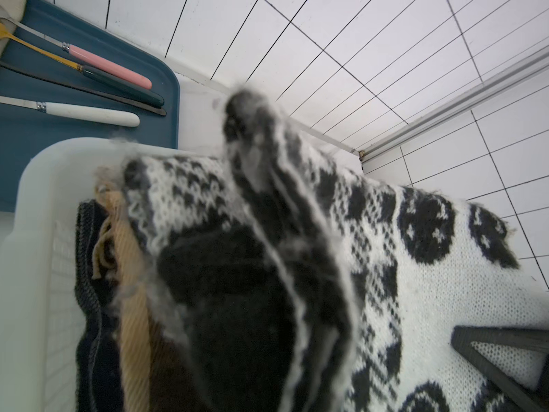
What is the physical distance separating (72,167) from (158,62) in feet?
0.83

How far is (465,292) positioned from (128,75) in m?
0.42

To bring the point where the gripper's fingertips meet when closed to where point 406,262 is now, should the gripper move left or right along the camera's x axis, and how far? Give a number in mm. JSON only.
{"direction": "right", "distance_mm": 98}

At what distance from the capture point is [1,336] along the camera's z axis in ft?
0.33

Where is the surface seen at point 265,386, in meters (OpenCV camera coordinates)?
(-0.003, 0.045, 0.062)

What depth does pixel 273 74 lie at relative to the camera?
17.21 inches

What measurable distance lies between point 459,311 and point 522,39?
55.8cm

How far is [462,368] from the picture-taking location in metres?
0.19

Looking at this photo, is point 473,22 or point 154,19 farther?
point 473,22

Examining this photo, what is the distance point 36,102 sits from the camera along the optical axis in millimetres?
211

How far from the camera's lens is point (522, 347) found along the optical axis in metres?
0.17

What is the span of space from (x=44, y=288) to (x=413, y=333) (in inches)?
9.06

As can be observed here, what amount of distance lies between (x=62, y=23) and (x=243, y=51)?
0.24 m

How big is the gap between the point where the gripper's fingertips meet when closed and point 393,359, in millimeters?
112

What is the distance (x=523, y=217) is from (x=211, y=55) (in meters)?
0.68

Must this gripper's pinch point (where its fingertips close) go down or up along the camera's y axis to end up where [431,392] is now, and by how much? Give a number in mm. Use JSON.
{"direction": "down", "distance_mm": 76}

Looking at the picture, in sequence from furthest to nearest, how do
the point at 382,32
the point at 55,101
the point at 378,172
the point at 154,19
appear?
the point at 378,172 > the point at 382,32 > the point at 154,19 > the point at 55,101

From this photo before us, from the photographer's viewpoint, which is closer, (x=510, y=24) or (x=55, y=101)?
(x=55, y=101)

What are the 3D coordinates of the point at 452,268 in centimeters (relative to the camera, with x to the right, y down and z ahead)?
(13.8, 4.6, 18.9)

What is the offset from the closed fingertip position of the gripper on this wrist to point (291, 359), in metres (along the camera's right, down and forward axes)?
(0.011, -0.006, -0.024)

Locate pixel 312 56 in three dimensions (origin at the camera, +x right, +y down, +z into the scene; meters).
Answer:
(0.067, -0.253, 0.421)

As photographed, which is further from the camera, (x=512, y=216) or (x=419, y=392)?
(x=512, y=216)

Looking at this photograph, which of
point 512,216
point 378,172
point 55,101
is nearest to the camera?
point 55,101

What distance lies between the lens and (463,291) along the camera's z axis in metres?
0.19

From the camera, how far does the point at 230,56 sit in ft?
1.27

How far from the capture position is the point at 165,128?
0.31 m

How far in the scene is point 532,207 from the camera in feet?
1.62
